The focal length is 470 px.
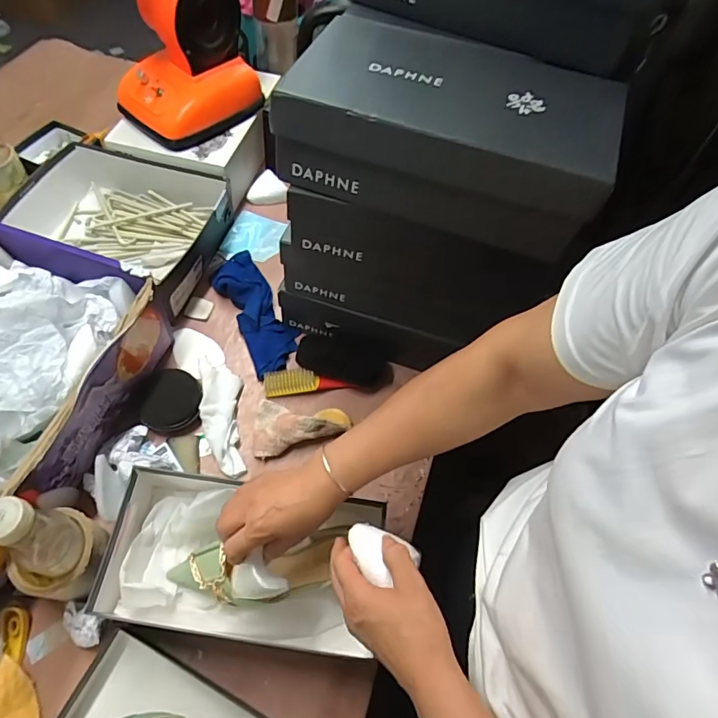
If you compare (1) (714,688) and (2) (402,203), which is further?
(2) (402,203)

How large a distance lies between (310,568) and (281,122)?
0.465 meters

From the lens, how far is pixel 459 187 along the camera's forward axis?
43.9 cm

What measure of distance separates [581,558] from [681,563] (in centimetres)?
5.2

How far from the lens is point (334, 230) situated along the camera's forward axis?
0.527 meters

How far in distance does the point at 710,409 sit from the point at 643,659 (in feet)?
0.379

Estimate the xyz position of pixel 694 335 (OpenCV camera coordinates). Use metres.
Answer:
(0.159, -0.011, 0.245)

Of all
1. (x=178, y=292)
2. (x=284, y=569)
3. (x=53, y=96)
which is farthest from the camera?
(x=53, y=96)

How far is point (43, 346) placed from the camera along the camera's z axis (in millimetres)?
510

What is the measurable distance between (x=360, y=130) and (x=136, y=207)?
22.08 inches

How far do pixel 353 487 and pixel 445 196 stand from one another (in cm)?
28.7

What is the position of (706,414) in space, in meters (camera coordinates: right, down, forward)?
(0.150, 0.025, 0.223)

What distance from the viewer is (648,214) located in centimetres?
94.7

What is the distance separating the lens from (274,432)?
627 millimetres

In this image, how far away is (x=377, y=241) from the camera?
527mm

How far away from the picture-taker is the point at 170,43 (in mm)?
727

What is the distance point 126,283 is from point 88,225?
294 millimetres

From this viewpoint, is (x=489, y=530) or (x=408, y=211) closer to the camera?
(x=489, y=530)

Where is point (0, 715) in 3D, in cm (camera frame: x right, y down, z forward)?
(-36.7, 36.5, 43.5)

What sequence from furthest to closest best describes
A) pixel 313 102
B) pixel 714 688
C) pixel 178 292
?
1. pixel 178 292
2. pixel 313 102
3. pixel 714 688

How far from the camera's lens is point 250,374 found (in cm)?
69.7

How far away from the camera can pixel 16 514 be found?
1.268ft

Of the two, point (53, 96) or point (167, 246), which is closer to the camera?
point (167, 246)
